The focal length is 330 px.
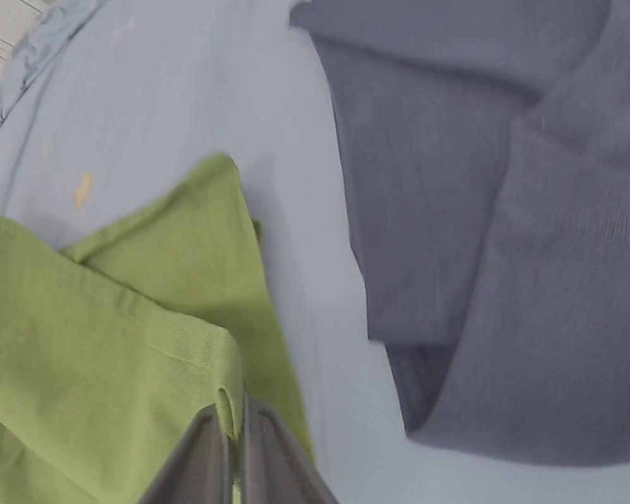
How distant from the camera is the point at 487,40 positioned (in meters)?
0.110

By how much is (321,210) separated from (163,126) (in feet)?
0.489

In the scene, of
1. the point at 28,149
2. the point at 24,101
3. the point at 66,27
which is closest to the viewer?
the point at 28,149

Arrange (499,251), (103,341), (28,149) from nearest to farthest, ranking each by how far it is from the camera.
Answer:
(499,251), (103,341), (28,149)

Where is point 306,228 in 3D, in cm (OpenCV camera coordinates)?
(-0.4, -1.0, 14.0)

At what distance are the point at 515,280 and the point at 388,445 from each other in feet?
0.220

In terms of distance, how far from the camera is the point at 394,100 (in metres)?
0.130

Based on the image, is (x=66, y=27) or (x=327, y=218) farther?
(x=66, y=27)

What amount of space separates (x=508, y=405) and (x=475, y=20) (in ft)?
0.447

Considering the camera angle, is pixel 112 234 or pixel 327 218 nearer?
pixel 327 218

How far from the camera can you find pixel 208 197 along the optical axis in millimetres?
147

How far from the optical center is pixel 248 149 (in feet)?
0.541

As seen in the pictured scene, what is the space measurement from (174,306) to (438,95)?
142mm

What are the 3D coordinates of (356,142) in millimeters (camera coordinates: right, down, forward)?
(18, -45, 133)

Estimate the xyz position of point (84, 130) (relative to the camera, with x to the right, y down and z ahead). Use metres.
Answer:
(-0.246, -0.136, 0.284)

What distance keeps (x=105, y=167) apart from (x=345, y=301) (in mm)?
238

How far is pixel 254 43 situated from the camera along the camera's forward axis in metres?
0.184

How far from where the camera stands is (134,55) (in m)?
0.271

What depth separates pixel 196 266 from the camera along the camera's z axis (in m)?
0.138

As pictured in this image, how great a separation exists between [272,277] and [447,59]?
0.375 ft

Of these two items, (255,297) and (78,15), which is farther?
(78,15)

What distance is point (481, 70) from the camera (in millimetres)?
110

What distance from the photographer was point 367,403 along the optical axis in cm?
11.3
